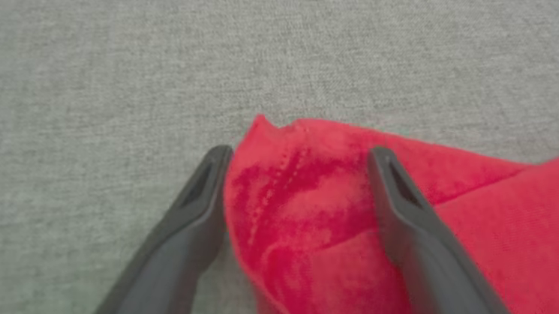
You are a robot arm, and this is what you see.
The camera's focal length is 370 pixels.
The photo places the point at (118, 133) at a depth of 120 millimetres.
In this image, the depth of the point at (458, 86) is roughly 128 millimetres.
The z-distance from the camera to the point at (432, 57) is 135 millimetres.
